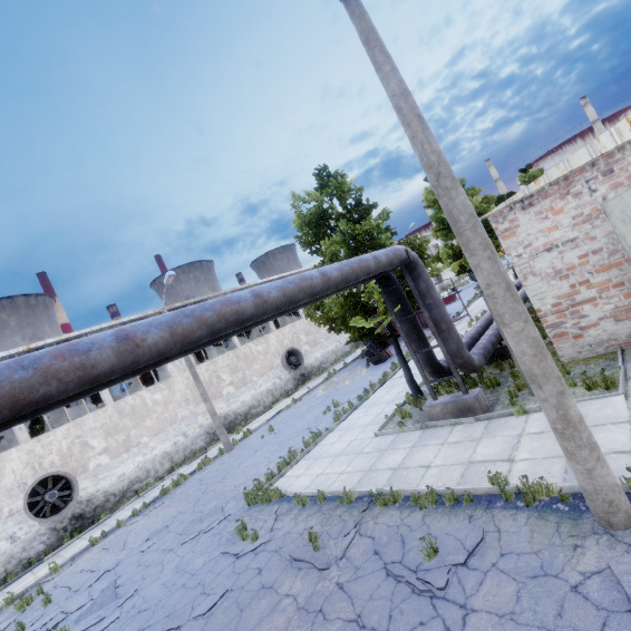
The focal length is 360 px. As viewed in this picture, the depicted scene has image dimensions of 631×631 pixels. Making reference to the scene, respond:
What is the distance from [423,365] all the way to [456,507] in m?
5.07

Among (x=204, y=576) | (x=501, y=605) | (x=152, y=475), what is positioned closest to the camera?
(x=501, y=605)

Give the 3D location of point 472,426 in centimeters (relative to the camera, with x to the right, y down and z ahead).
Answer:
(423, 298, 966)

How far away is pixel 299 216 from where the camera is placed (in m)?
12.6

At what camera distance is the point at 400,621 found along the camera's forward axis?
5.16 metres

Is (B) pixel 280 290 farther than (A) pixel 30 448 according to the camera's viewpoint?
No

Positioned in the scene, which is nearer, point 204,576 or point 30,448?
point 204,576

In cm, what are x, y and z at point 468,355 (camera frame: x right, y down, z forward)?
(460, 118, 1070)

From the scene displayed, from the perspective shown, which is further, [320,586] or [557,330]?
[557,330]

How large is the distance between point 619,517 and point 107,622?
435 inches

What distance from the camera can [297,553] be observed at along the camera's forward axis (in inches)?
299

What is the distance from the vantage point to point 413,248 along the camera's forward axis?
13.0m

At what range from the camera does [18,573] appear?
16607mm

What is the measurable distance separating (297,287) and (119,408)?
1959 centimetres

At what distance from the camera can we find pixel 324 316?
43.9 ft

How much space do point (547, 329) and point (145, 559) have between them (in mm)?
14475

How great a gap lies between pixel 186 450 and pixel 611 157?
24.8 metres

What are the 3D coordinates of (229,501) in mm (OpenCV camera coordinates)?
(-3099, 6645, 12992)

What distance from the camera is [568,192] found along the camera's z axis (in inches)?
375

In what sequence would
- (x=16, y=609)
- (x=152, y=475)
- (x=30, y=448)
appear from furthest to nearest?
1. (x=152, y=475)
2. (x=30, y=448)
3. (x=16, y=609)

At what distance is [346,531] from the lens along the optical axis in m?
7.80

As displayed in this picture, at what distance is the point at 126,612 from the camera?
9.00 metres

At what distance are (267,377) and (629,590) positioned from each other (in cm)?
2644
